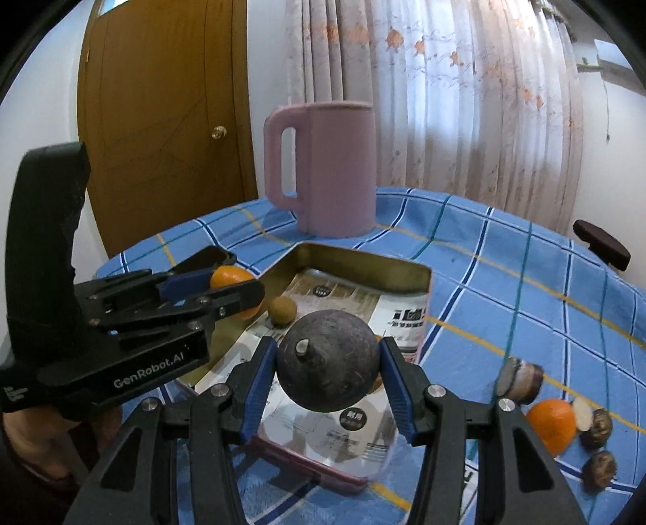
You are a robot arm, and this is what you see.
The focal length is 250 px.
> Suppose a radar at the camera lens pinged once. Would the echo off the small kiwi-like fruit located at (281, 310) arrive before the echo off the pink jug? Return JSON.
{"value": "yes"}
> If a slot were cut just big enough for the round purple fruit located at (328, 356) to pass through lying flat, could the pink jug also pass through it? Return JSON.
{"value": "no"}
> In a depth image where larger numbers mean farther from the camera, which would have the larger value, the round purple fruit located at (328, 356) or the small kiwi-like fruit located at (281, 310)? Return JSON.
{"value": "the small kiwi-like fruit"}
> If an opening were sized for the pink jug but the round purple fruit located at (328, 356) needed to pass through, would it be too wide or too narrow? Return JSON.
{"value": "too wide"}
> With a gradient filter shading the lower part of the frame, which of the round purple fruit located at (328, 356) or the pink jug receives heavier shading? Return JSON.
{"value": "the round purple fruit"}
